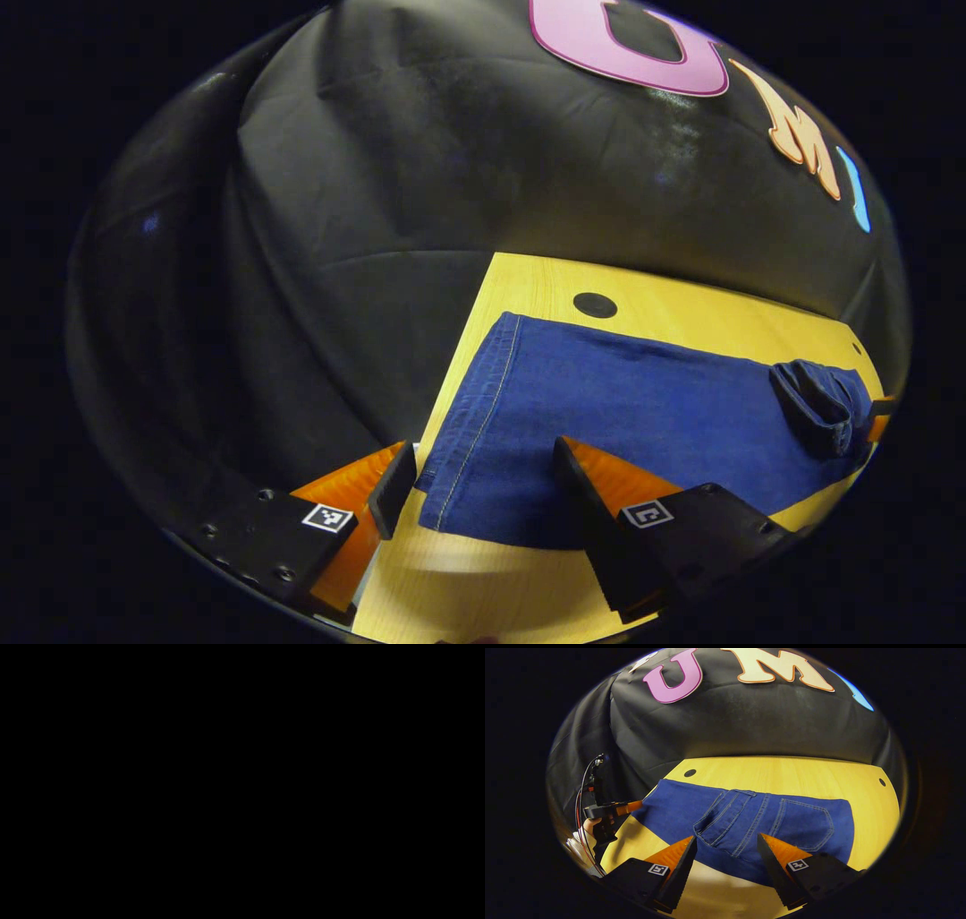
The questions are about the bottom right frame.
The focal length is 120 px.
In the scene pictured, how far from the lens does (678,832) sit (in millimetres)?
256

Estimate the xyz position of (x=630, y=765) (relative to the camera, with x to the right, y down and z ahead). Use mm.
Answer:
(-754, -193, 720)

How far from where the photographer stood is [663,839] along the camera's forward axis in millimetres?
245

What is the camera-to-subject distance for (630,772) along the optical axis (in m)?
0.737

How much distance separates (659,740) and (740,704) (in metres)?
0.443

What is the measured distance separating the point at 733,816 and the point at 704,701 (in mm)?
423

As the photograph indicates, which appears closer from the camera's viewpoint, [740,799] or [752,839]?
[752,839]

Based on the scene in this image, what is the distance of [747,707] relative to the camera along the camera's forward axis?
1.021ft

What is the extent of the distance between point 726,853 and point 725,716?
449 millimetres

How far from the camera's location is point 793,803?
21.9 cm

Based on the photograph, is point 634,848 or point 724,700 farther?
point 724,700

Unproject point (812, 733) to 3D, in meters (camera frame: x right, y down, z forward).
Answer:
(0.303, -0.209, 0.302)

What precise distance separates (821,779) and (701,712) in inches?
19.34

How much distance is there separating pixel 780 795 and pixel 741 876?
20.2cm

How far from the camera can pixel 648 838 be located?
255mm

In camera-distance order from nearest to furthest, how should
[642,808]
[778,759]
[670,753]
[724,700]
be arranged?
1. [724,700]
2. [642,808]
3. [778,759]
4. [670,753]

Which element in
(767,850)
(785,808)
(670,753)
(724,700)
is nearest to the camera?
(767,850)

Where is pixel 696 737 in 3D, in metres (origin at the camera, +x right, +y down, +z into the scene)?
(-0.125, -0.236, 0.465)

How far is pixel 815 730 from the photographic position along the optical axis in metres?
0.287

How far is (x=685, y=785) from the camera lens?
401mm

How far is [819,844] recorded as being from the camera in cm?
13.6

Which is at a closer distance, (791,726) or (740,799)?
(740,799)

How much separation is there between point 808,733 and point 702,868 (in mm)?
526
